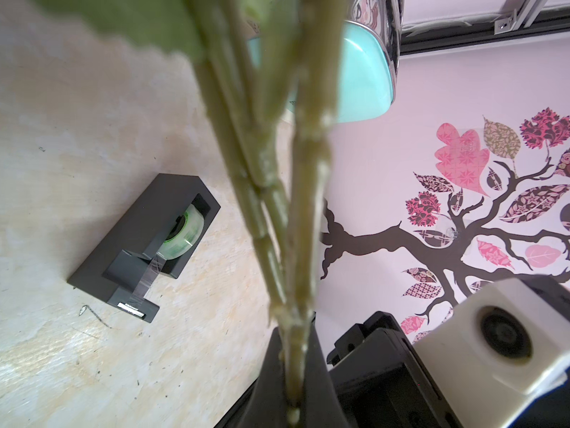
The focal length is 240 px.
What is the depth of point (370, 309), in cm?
68.1
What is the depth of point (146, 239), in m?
0.19
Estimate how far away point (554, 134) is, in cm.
51.6
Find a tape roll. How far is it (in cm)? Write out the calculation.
Location: (185, 234)
Opposite edges: (173, 228), (195, 242)
Span in the image = sqrt((195 - 173)^2 + (242 - 228)^2) = 26 px
Real span: about 2.1 cm
Distance = focal length * real span / span in the image = 240 * 2.1 / 26 = 19.4 cm
